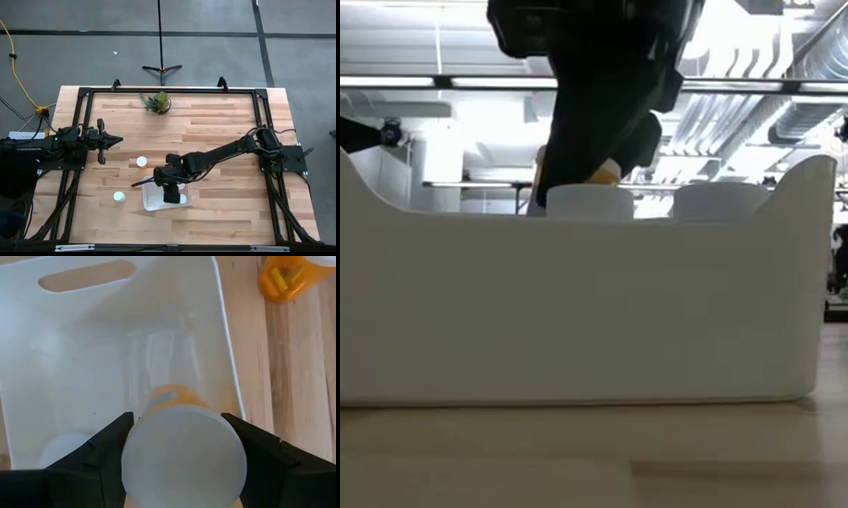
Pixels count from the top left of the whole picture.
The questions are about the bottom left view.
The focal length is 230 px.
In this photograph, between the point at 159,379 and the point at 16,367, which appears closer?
the point at 16,367

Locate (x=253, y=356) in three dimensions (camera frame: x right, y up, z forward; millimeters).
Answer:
(70, 21, 190)

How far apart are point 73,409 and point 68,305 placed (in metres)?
0.082

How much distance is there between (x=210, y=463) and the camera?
73 mm

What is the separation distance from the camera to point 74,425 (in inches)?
7.20

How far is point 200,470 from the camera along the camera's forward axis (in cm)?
7.4

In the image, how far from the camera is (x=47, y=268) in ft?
0.394

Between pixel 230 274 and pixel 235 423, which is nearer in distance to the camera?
pixel 235 423

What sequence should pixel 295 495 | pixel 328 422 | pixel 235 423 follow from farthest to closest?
1. pixel 328 422
2. pixel 235 423
3. pixel 295 495

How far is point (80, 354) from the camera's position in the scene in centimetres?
18.7

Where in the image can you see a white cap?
(183, 455)

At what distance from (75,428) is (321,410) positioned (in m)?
0.200

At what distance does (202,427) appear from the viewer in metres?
0.072

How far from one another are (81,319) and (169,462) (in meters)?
0.154

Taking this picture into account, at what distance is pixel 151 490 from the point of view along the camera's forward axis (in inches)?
2.94

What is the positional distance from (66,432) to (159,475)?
0.445 feet

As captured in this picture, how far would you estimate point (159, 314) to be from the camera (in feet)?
0.618

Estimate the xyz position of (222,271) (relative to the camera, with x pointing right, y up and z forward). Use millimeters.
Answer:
(46, 94, 195)
